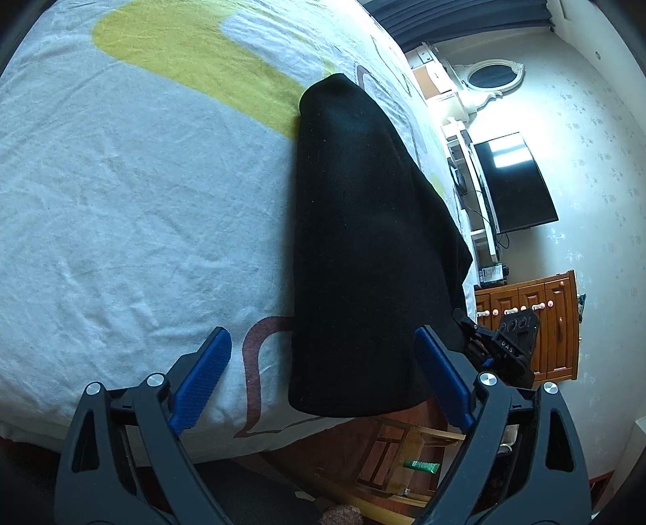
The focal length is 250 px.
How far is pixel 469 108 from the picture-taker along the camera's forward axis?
6.398ft

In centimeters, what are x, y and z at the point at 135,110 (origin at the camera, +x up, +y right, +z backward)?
(7.3, -9.1, -7.8)

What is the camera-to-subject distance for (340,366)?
11.7 cm

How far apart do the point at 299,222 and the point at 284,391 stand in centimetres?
9.5

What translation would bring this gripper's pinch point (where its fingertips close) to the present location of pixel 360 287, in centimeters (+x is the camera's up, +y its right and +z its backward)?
(2.1, 2.1, -0.2)

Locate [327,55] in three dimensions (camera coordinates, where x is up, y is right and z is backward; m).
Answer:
(0.290, 0.007, -0.261)

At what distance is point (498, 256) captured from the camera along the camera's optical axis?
1.52 meters

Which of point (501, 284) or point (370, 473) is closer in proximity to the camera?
point (370, 473)

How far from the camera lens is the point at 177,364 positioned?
0.08 meters

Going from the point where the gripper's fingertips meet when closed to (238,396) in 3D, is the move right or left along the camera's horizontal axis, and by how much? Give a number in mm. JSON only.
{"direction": "left", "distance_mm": 40}

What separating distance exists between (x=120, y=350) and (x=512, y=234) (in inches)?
89.79

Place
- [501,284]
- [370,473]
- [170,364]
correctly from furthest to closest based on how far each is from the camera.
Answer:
[501,284]
[370,473]
[170,364]

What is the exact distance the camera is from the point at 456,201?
28.28 inches

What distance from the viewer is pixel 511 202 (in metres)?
1.46

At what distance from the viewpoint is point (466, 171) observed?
179.1cm

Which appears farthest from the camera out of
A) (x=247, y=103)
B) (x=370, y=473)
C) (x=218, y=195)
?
(x=370, y=473)

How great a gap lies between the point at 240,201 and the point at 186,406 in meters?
0.10

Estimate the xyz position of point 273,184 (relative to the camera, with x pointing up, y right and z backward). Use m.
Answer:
(0.047, -0.030, -0.145)

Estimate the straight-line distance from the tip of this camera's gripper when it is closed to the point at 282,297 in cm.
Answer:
2.7

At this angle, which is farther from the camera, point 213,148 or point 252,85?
point 252,85

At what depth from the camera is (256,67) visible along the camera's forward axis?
5.94 inches

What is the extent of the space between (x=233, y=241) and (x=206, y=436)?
0.330ft

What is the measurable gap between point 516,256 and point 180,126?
219.9 centimetres

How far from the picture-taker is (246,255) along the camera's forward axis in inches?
4.83

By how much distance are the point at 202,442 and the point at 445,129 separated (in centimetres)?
259.0

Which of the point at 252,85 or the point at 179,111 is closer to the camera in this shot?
the point at 179,111

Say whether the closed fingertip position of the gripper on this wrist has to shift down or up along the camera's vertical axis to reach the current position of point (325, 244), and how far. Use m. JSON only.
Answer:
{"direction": "up", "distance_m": 0.044}
